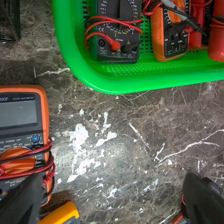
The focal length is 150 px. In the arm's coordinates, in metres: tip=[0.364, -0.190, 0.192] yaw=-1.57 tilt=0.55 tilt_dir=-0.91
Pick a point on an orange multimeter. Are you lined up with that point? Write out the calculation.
Orange multimeter: pixel (9, 139)
Going straight down, the gripper lands at: (67, 115)
Error right in the image: about -0.077 m
Error up in the image: about -0.012 m
Image right, in the arm's axes = (cos(yaw), sin(yaw)) = (cos(-1.57), sin(-1.57)) = (0.001, -1.000)
Image up, in the arm's axes = (-sin(yaw), cos(yaw)) = (1.000, 0.001)
Move = error right * image right + error up * image up = -0.077 * (0.001, -1.000) + (-0.012) * (1.000, 0.001) = (-0.012, 0.077) m
Target = tip + move = (0.364, -0.190) + (-0.012, 0.077) = (0.352, -0.113) m
Distance to move = sqrt((-0.012)^2 + 0.077^2) = 0.078 m
Lined up (within 0.02 m)? 0.078 >= 0.02, so no
